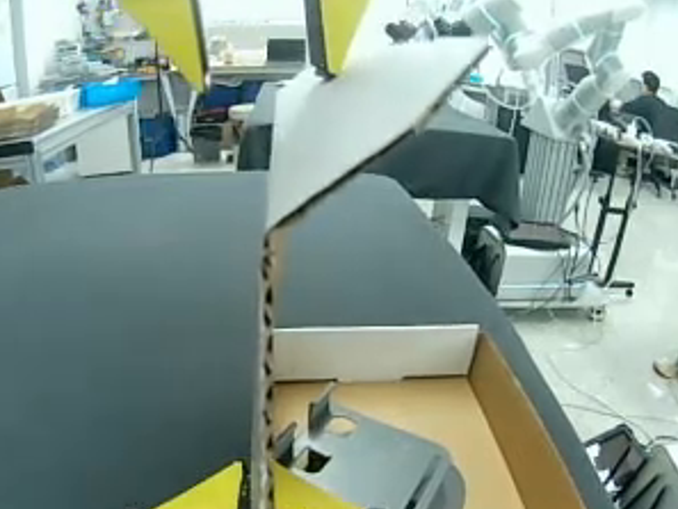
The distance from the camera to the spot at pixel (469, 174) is 4.1 ft.
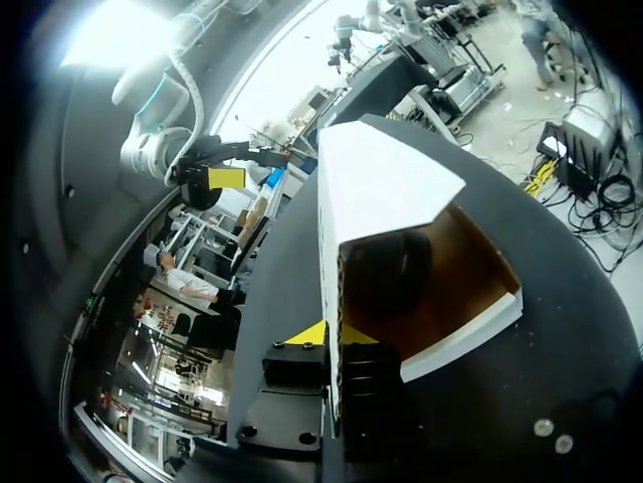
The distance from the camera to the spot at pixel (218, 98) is 9.8 ft.
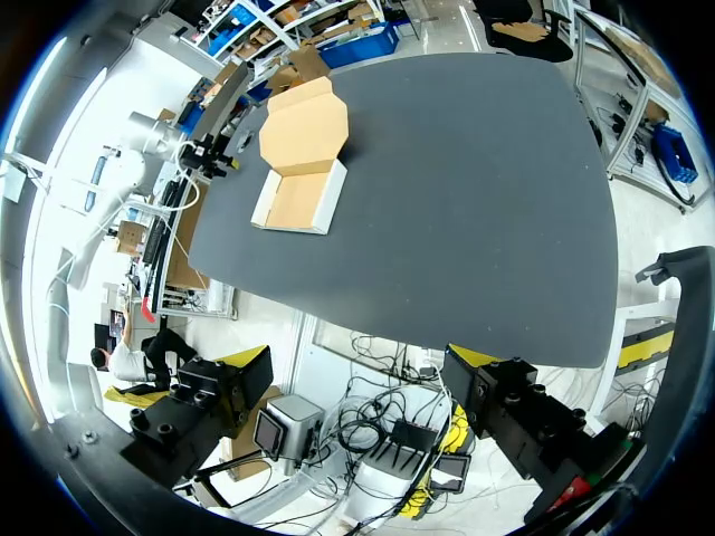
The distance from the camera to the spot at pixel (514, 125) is 1.0 ft.
